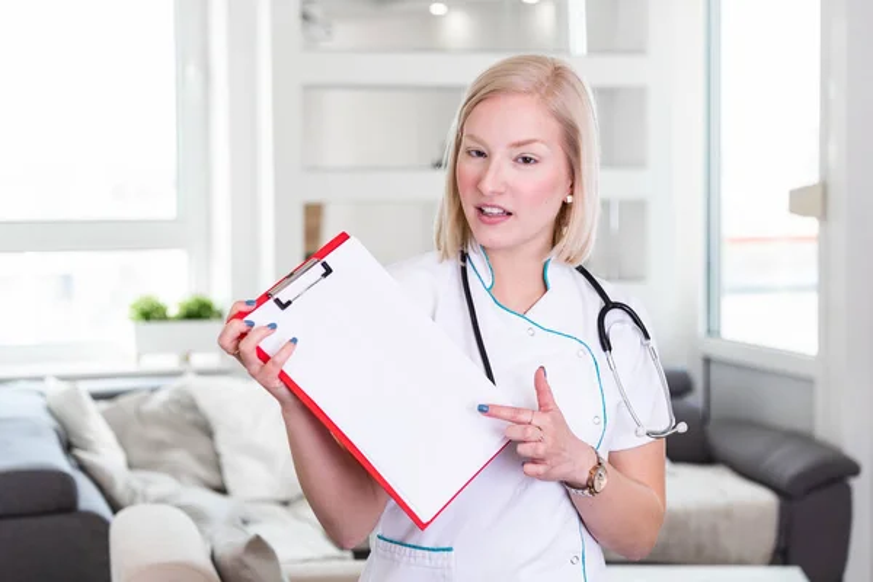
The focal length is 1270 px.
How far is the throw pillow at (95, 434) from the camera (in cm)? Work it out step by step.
Edge pixels: (55, 378), (124, 506)
True size ≈ 41.6 cm
Size in the image = √((124 − 55)² + (506 − 378)²) = 145 px
Depth = focal length × true size ÷ size in the image = 1270 × 41.6 ÷ 145 = 364.4 cm
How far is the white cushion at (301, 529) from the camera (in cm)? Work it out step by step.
Edge pixels: (239, 503), (351, 558)
True size ≈ 32.9 cm
Size in the image = √((351 − 239)² + (558 − 503)²) = 125 px
Depth = focal length × true size ÷ size in the image = 1270 × 32.9 ÷ 125 = 334.3 cm
